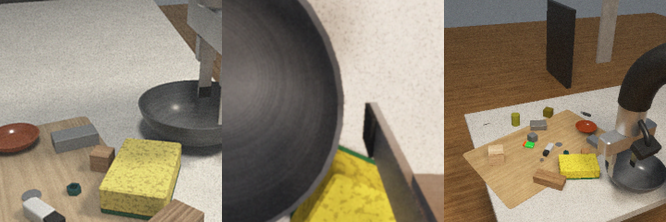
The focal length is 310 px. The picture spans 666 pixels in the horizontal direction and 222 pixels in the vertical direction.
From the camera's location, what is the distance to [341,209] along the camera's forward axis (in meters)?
0.196

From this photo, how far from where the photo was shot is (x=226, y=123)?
204mm

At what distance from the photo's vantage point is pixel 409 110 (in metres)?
0.210

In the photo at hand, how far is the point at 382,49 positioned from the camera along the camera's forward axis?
190mm

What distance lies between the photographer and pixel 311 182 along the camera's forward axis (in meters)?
0.169
